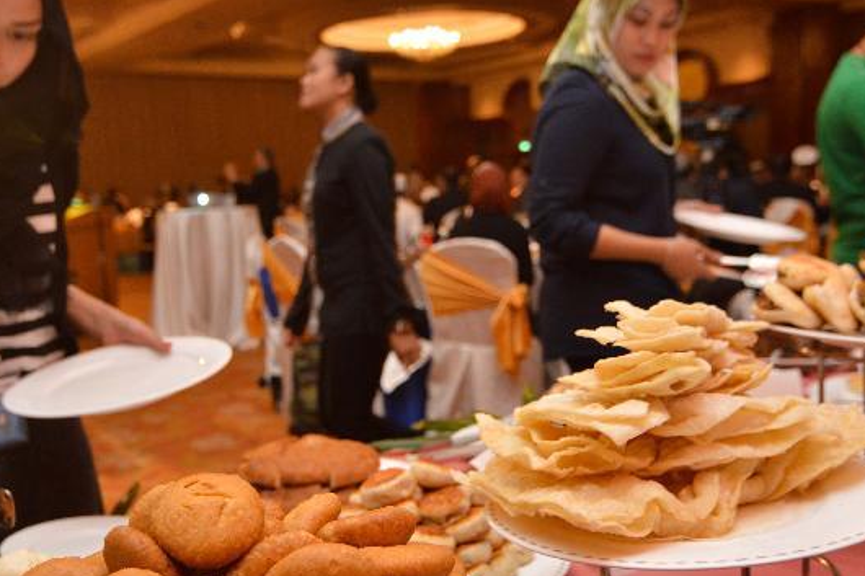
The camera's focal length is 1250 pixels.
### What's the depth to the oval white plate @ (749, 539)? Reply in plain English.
0.99 metres from the camera.

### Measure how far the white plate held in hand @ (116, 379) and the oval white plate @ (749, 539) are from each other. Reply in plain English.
They're about 0.82 metres apart.

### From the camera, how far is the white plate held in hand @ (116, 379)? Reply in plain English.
It's about 1.50 metres away.

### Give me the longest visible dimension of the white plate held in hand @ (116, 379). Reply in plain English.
That's around 0.27 metres.

